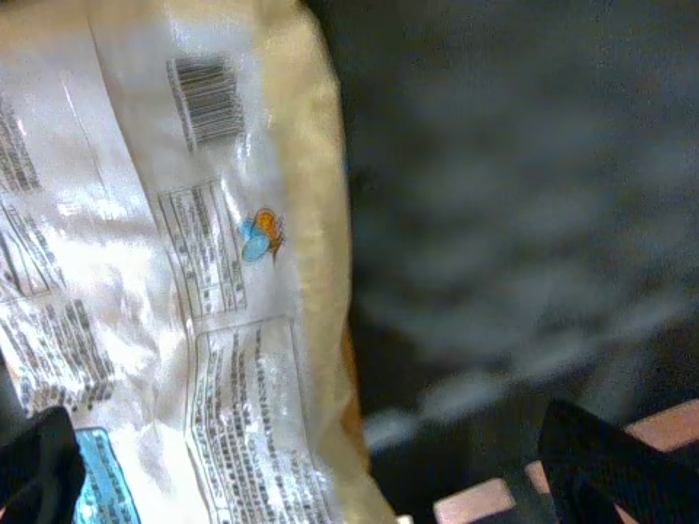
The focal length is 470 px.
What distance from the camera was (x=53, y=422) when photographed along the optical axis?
85mm

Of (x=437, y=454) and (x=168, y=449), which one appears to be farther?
(x=437, y=454)

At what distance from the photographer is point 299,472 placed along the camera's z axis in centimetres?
13.5

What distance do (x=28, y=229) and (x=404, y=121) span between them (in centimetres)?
12.5

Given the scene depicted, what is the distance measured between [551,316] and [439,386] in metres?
0.049

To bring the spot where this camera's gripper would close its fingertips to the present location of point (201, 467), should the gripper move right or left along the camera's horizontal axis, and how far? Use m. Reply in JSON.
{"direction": "left", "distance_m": 0.036}

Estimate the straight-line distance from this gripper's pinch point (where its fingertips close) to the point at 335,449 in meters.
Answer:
0.047

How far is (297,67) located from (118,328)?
3.94 inches

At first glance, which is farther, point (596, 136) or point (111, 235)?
point (596, 136)

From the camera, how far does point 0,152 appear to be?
0.135 metres

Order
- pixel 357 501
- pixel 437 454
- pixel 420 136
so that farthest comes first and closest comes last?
1. pixel 437 454
2. pixel 420 136
3. pixel 357 501

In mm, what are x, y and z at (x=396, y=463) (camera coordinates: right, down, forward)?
(19, 82, 194)

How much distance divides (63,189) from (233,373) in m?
0.077

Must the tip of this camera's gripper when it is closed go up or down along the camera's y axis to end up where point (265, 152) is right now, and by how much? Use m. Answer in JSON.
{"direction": "up", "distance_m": 0.067}

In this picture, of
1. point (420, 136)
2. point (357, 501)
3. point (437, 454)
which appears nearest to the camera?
point (357, 501)

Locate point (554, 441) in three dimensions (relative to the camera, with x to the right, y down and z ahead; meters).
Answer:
(0.039, 0.034, 0.093)

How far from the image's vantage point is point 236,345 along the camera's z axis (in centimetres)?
14.2

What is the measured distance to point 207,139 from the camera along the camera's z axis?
0.454 feet

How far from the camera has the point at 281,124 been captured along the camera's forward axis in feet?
0.459

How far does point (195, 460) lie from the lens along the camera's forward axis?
13.8cm

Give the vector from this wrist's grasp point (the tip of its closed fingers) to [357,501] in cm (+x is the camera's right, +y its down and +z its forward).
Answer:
(1.1, 3.6, 4.3)

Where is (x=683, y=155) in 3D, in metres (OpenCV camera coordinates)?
(0.113, -0.036, 0.168)

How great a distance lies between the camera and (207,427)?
13.7 cm

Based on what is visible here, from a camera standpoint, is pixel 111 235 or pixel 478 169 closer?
pixel 111 235

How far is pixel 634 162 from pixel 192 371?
0.161 meters

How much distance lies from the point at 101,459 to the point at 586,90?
0.196 meters

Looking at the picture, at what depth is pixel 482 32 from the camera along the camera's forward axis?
0.497ft
